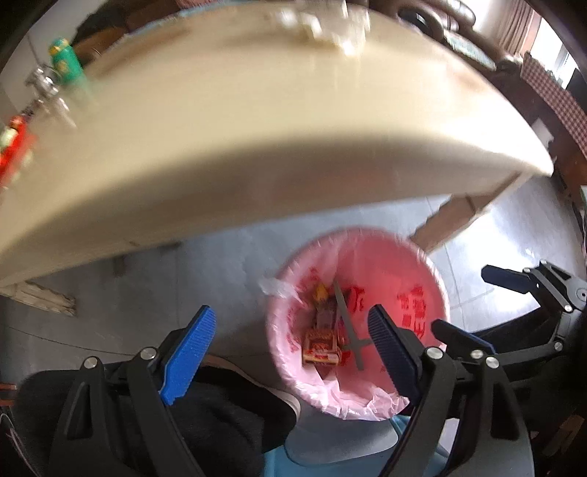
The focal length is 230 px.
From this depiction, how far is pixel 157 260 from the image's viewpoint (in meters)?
0.561

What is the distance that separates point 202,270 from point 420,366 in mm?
567

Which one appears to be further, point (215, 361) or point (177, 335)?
point (215, 361)

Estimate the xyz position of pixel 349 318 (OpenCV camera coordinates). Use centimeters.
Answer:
(11.0, 13.3, 40.0)

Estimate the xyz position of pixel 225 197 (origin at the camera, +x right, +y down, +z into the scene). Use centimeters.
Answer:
(-4.2, -3.2, 13.9)

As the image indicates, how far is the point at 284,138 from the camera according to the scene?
0.110 m

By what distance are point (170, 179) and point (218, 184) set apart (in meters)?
0.029

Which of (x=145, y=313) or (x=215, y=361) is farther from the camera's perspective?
(x=145, y=313)

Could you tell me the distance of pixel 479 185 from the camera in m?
0.203

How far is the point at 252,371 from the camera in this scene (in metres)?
0.470

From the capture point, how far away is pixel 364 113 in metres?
0.119

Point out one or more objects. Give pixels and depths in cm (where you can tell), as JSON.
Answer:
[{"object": "green bottle", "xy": [66, 64]}, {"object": "grey cross-shaped strip", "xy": [349, 326], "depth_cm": 39.5}, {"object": "yellow wrapper", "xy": [321, 291], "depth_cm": 42.2}, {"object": "pink bag", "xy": [421, 271], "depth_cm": 29.2}, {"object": "round beige table", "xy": [256, 146], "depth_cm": 11.0}]

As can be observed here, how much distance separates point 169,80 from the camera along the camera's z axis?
144 millimetres

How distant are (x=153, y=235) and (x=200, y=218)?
0.180 feet

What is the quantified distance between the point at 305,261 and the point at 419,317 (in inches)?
8.34

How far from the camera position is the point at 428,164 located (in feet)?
0.453

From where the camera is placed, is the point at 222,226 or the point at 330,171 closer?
the point at 330,171

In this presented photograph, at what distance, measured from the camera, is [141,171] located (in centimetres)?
10.3
